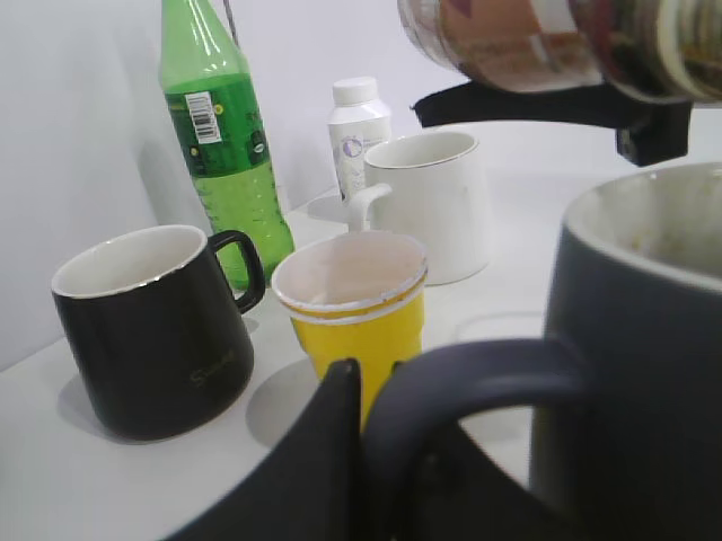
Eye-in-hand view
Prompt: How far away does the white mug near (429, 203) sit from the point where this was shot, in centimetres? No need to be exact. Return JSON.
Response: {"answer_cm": 37}

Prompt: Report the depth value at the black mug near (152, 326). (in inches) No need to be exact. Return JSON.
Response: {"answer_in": 11}

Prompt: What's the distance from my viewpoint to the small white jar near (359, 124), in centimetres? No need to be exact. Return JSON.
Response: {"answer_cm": 49}

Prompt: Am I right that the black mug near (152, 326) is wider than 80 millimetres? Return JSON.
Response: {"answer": true}

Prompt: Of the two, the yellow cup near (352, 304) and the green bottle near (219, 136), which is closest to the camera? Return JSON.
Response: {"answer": "yellow cup"}

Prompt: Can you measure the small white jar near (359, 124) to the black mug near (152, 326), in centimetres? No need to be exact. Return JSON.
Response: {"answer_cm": 29}

